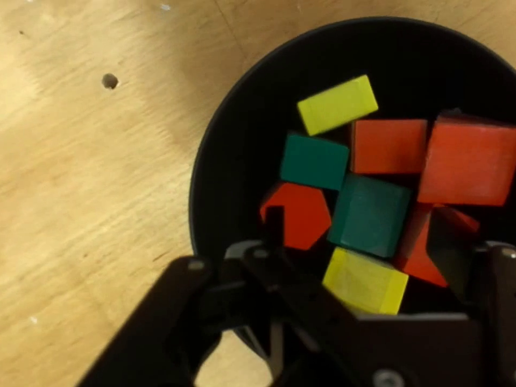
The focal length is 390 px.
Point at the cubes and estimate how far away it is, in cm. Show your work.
Position in the image: (369, 216)
Endpoints: (359, 251), (378, 181)
Size in pixels = sqrt((378 - 359)^2 + (251 - 181)^2) = 73 px
Actual size: about 3.9 cm
Distance from the camera = focal length * actual size / size in pixels = 390 * 3.9 / 73 = 20.8 cm
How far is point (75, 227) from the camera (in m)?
0.25
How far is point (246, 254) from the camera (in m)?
0.12
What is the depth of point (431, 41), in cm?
17.9
